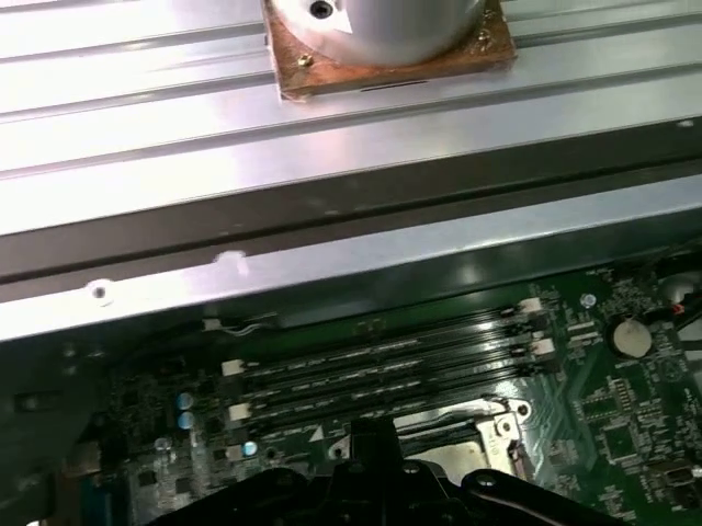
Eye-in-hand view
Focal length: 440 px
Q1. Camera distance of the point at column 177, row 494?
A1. About 20.2 centimeters

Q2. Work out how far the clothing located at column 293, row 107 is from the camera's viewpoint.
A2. Clothing not visible

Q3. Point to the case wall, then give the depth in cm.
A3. column 330, row 264, 7.8 centimeters

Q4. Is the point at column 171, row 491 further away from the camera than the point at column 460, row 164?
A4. Yes

